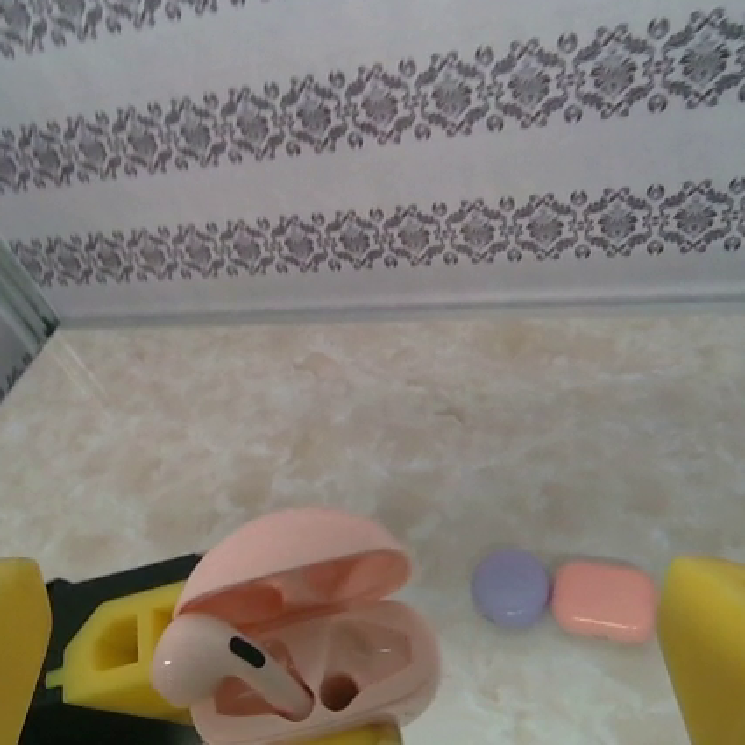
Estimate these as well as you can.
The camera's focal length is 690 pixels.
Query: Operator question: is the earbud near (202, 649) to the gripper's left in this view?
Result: yes
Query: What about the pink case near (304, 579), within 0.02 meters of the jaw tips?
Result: no
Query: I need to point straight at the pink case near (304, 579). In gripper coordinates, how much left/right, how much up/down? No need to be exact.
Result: Aligning the claw with the pink case near (304, 579) in the gripper's own frame takes 1 centimeter to the left and 3 centimeters down.
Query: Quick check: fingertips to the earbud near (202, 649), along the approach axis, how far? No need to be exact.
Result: The gripper's remaining advance to be level with the earbud near (202, 649) is 2 centimeters.
